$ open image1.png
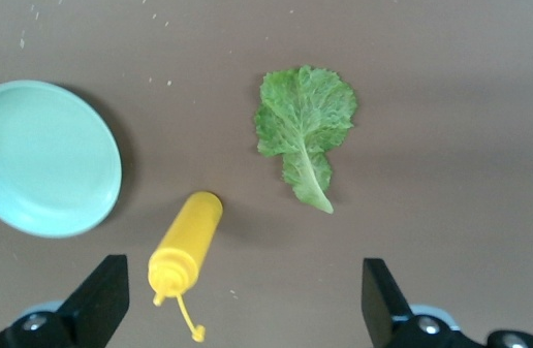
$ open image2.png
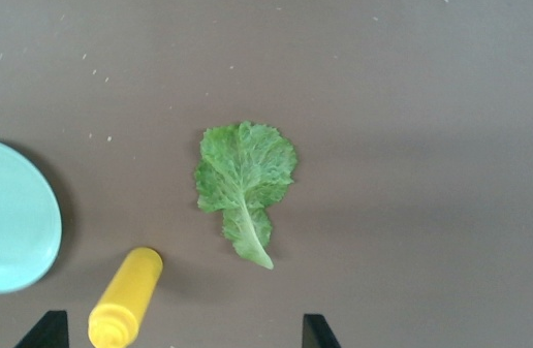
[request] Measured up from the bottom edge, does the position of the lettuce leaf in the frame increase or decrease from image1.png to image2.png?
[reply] Decrease.
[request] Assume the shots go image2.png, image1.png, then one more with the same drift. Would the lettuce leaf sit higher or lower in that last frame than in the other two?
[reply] Higher.
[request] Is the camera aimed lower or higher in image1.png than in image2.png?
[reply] Lower.
